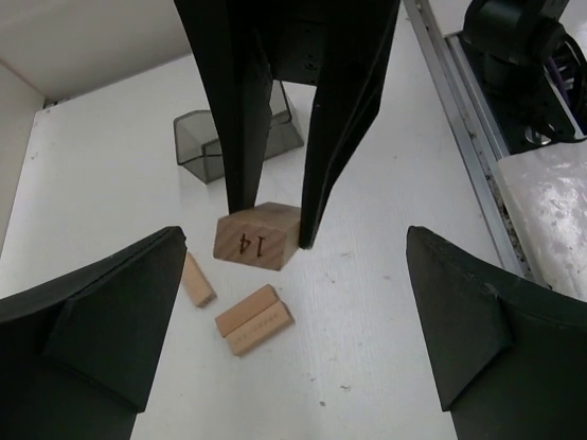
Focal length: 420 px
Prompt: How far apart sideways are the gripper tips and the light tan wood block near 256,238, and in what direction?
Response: For the fingers to line up with the light tan wood block near 256,238, the hand should shift 1.2 cm to the left.

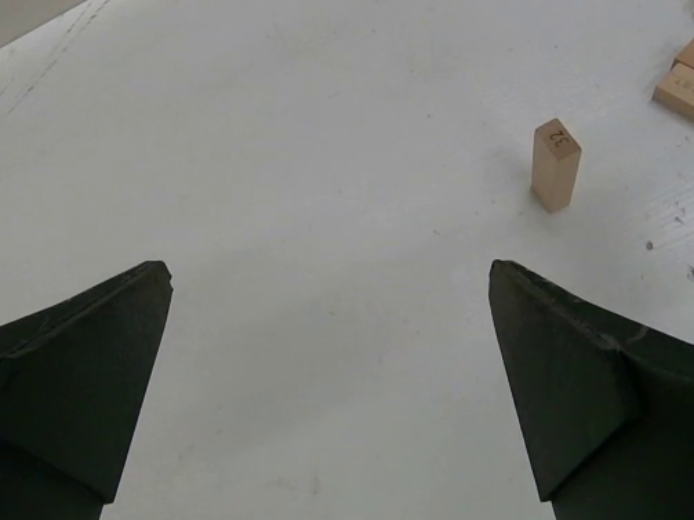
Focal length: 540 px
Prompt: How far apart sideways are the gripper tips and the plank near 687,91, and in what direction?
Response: For the fingers to line up with the plank near 687,91, the hand should shift 22.7 cm to the right.

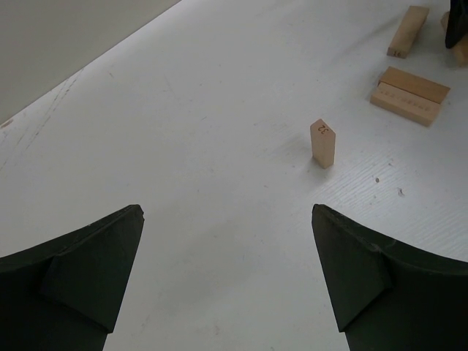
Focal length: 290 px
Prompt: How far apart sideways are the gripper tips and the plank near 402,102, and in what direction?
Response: For the fingers to line up with the plank near 402,102, the hand should shift 20.6 cm to the right.

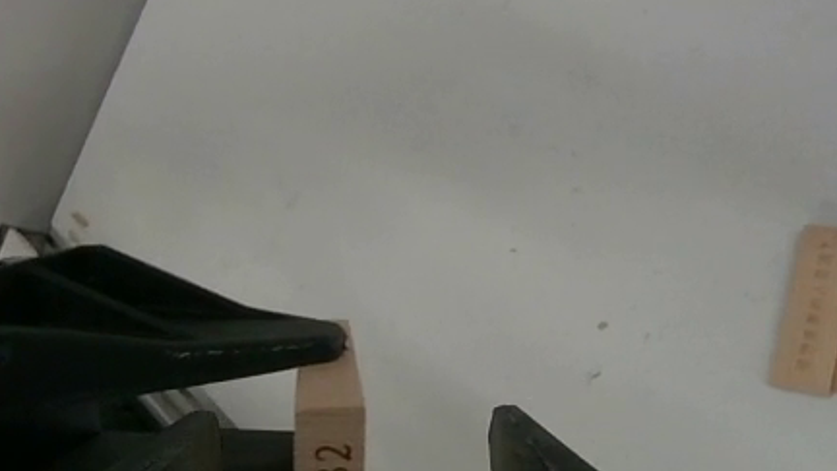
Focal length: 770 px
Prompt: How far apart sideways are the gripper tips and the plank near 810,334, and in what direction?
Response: For the fingers to line up with the plank near 810,334, the hand should shift 19.6 cm to the right.

